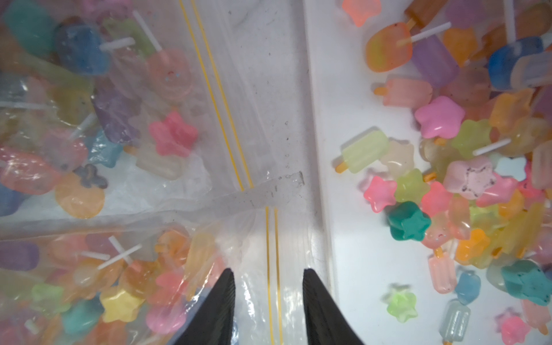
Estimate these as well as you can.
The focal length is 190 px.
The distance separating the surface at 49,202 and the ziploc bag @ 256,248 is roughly 0.128 metres.
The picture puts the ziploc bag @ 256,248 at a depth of 0.133 metres.
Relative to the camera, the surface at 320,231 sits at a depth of 0.131 metres.
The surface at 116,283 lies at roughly 0.113 metres from the camera.
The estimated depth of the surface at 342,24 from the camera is 0.108 metres.
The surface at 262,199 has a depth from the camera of 0.126 metres.
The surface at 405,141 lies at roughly 0.121 metres from the camera.
